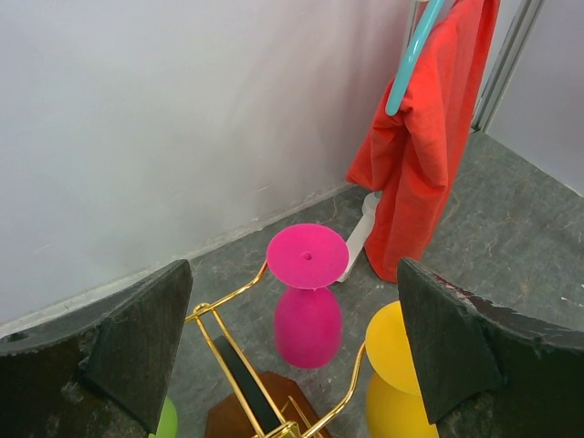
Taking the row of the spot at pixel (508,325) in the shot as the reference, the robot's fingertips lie above it.
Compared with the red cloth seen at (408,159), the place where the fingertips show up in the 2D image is lower.
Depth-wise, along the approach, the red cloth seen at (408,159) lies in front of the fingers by 221 mm.
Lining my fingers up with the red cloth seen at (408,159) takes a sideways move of 127 mm to the right.
